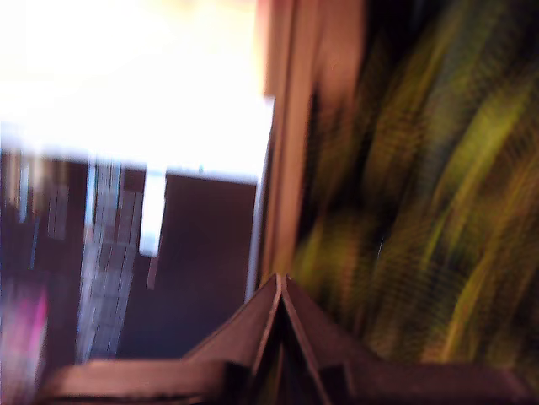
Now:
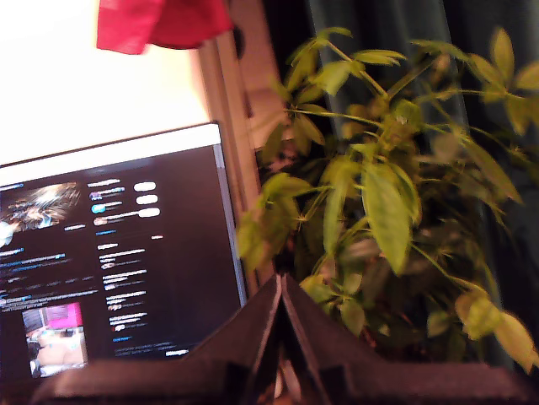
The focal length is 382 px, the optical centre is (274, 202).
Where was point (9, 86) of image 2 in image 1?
[35, 61]
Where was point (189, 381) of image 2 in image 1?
on the gripper
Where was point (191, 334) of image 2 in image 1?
out of view
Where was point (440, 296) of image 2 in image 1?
out of view
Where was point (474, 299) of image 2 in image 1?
out of view
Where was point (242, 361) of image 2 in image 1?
on the gripper
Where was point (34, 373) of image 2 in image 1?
out of view
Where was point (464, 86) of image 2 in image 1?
out of view
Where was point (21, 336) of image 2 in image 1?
out of view
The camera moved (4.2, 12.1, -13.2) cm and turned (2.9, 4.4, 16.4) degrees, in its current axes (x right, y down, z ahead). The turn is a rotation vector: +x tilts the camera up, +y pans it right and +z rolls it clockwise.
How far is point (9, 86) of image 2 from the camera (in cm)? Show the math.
Match in image 1: (35, 61)
Lens distortion: small
Corrected for the turn = (35, 61) rotated by (-2.9, -4.4, -16.4) degrees = (-34, 155)
Disparity in y = 155 - 86 = 69 px
Pixels from centre = 155 - 202 = -47 px
Depth = (focal length * move down - pixels from centre * move ahead) / disparity = (382 * 12.1 - (-47) * (-13.2)) / 69 = (4622.2 - 620.4) / 69 = 4001.8 / 69 = 58.0 cm
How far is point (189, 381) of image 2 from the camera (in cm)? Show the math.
Match in image 1: it moves with the camera, so can't triangulate
Depth: about 5.4 cm
